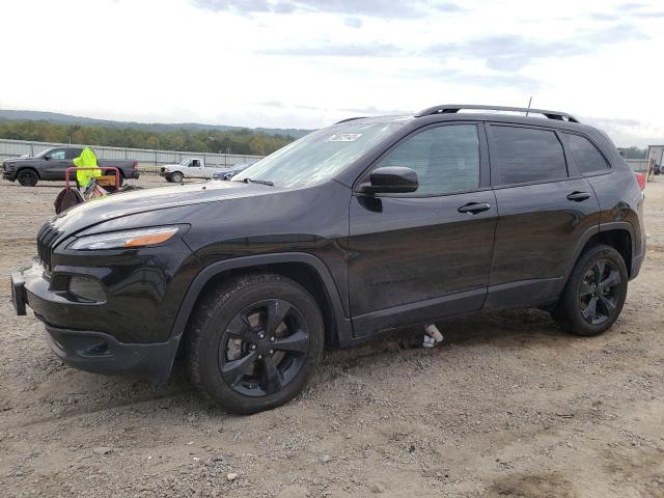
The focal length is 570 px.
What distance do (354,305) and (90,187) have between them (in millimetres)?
5402

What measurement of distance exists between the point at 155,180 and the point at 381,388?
105 feet

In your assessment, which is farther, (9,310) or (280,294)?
(9,310)

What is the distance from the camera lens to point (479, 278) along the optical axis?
13.3ft

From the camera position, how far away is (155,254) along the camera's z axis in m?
2.91

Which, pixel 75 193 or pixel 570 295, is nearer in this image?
pixel 570 295

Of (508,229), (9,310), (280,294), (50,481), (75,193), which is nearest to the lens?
(50,481)

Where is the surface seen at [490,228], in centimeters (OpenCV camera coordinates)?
(112, -14, 400)

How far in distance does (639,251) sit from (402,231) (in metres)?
2.76

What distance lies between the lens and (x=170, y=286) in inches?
116

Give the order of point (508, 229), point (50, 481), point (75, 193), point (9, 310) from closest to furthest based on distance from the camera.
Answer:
1. point (50, 481)
2. point (508, 229)
3. point (9, 310)
4. point (75, 193)

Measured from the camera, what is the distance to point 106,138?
58312 millimetres

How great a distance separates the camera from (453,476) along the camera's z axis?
2.74m

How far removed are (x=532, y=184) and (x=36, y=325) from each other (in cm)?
416

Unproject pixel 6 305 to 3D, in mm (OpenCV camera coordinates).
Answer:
(-3024, 526, 5273)

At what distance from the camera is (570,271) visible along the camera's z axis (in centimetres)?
459

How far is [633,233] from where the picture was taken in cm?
498

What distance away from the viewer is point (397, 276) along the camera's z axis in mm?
3652

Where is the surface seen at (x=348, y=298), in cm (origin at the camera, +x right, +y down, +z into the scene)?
(10, 30, 349)

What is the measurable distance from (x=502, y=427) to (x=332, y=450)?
1.00m

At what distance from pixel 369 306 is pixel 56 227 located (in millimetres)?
1936

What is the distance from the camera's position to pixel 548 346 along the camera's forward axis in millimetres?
4602

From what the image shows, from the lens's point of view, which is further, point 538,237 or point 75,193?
point 75,193
